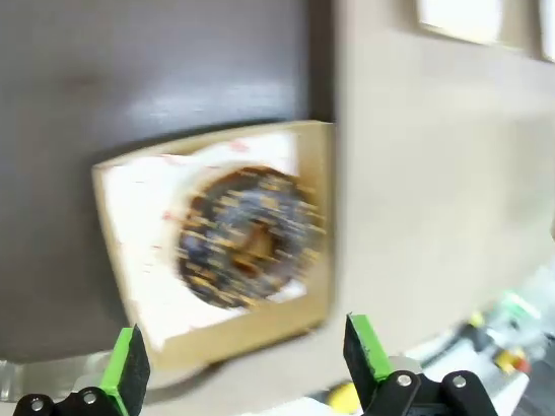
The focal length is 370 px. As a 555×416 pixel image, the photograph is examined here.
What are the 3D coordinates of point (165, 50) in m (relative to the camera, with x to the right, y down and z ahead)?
(-0.065, -0.094, 0.198)

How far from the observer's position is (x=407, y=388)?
0.088 m

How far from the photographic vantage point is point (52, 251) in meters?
0.203

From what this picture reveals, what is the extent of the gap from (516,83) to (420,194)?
19.8cm

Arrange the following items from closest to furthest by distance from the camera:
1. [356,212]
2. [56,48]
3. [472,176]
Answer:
[56,48] → [356,212] → [472,176]

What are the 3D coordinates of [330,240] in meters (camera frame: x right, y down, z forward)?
(0.036, 0.022, 0.248)

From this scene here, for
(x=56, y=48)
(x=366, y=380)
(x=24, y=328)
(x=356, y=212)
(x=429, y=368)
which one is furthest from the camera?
(x=429, y=368)

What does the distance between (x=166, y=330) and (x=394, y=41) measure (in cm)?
27.0

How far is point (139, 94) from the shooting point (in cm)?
20.0

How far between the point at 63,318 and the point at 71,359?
0.038 meters

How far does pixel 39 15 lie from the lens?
0.160 meters

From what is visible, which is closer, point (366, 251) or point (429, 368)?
point (366, 251)

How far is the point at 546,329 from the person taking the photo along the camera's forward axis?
2.145 ft

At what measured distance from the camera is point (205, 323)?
22.6cm

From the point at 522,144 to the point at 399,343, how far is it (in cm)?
27.9

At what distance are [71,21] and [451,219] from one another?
36.7 cm

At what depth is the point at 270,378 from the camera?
309 mm

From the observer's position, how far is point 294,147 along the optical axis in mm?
219

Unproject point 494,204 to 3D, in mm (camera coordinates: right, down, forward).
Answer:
(255, -5, 381)

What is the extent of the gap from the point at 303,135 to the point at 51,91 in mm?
153

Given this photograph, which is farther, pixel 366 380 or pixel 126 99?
pixel 126 99

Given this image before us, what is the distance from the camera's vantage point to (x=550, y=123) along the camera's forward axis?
15.82 inches
